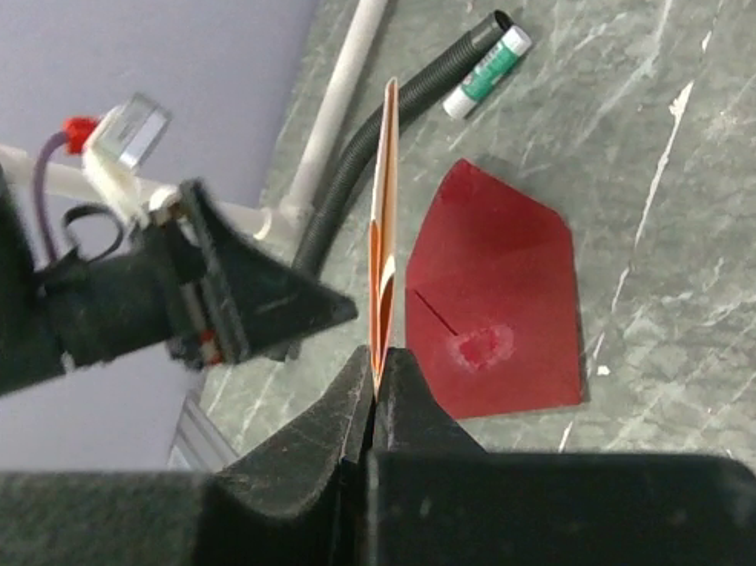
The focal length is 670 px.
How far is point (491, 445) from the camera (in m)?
0.453
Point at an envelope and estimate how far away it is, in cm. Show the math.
Location: (493, 327)
Edge pixels: (481, 171), (497, 413)
Size in pixels = √((497 - 481)² + (413 - 171)²) = 243 px
Physical size ≈ 17.0 cm
Depth = focal length × physical size / size in pixels = 670 × 17.0 / 243 = 46.9 cm
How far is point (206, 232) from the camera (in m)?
0.348
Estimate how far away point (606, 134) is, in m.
0.427
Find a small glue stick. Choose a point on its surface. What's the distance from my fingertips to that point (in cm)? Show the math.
Where the fingertips would meet: at (386, 361), depth ≈ 14.9 cm
Small glue stick: at (511, 49), depth ≈ 48.7 cm
Ahead = object depth - fingertip depth = 48.7 - 14.9 = 33.8 cm
Right of the fingertips ≈ 7.8 cm
Down from the fingertips ≈ -18.5 cm
Total distance = √(ahead² + right² + down²) = √(33.8² + 7.8² + (-18.5)²) = 39.3 cm
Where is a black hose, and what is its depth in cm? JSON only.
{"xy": [447, 69], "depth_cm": 53.1}
